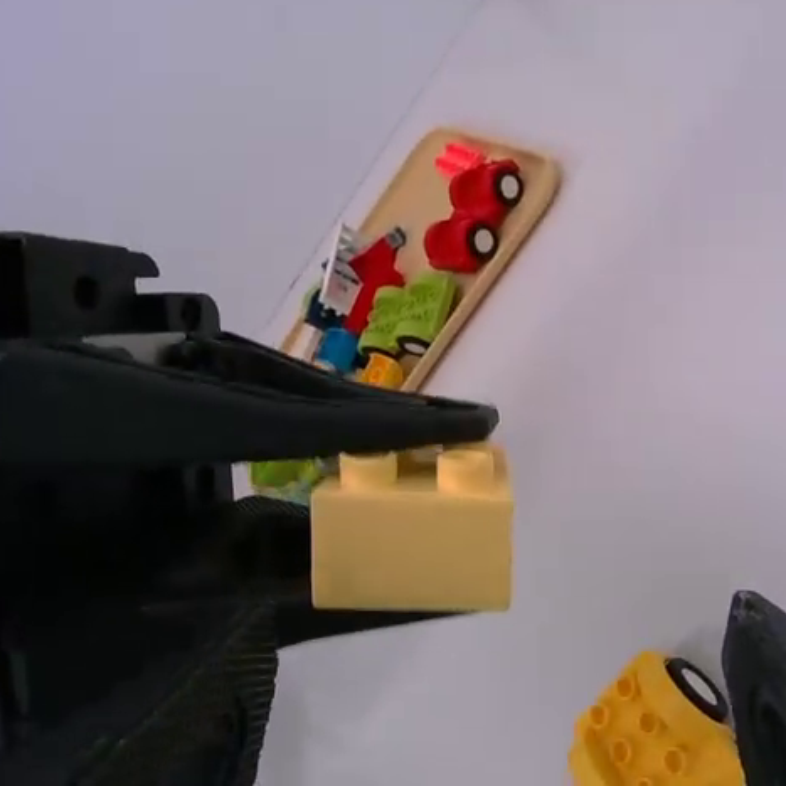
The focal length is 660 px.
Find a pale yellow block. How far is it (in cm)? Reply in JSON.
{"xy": [409, 532], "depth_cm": 10.4}
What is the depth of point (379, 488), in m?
0.105
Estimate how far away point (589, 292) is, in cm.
40.6
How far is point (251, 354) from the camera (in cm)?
14.2
